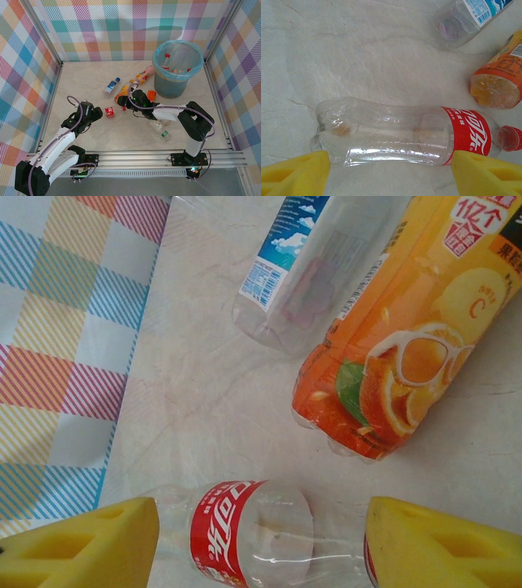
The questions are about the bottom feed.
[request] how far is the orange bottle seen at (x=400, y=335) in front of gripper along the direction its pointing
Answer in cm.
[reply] 5.4 centimeters
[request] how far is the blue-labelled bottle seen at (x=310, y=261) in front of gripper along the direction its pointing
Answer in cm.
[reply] 14.2 centimeters
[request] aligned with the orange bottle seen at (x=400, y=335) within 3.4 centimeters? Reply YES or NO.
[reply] NO
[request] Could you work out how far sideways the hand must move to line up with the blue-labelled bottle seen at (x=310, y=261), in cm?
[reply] Right: 3.0 centimeters
